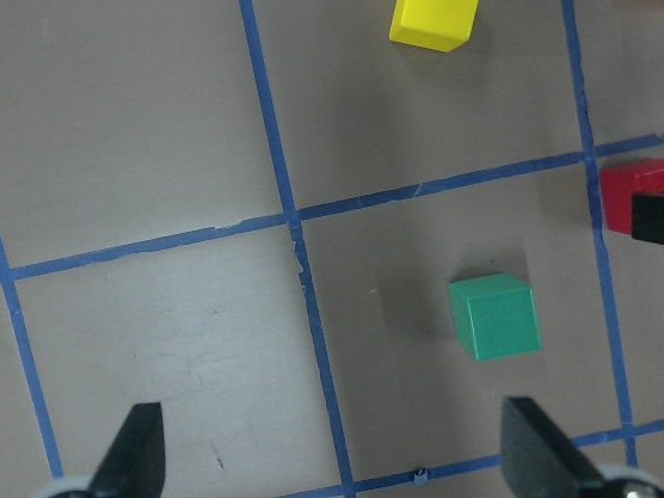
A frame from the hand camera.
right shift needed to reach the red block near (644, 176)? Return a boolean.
True
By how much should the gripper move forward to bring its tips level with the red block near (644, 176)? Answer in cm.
23.9 cm
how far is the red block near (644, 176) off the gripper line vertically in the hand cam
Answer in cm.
Up by 5.9 cm
